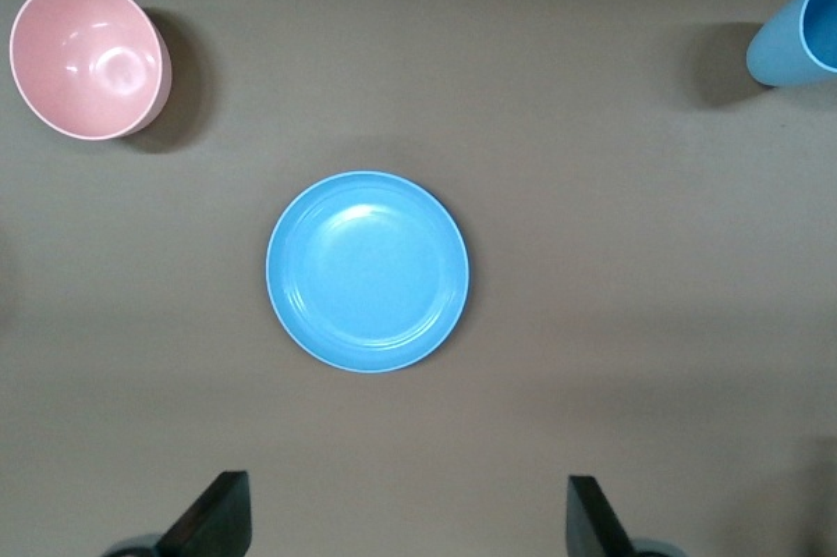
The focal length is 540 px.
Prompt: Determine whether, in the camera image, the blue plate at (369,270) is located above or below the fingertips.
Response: above

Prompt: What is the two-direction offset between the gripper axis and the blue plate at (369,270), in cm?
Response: left: 6.5cm / up: 3.7cm

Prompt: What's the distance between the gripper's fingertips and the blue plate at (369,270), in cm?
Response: about 39.3cm

